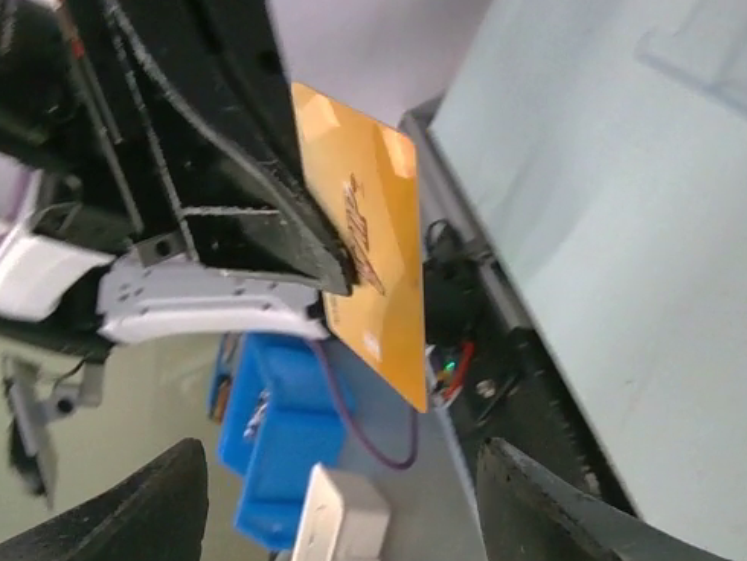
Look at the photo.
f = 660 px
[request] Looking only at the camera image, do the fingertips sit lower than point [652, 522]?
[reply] no
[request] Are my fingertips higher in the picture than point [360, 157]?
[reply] no
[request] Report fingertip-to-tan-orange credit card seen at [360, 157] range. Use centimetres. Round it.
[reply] 8 cm
